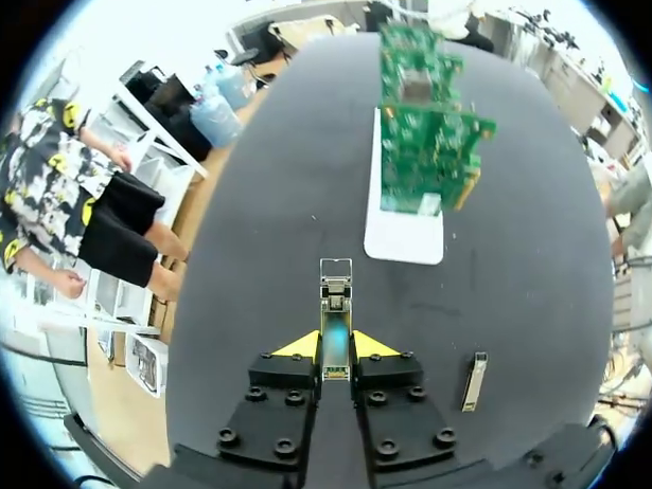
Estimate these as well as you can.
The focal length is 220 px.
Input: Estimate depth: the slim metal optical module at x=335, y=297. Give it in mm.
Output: approximately 96 millimeters
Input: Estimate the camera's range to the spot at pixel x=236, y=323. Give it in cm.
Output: approximately 22 centimeters
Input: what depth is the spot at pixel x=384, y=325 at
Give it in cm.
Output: approximately 20 centimeters
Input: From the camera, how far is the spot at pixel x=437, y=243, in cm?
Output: approximately 21 centimeters
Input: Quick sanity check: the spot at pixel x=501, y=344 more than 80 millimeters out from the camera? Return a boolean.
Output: true
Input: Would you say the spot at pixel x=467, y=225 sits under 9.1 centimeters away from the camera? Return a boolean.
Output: false
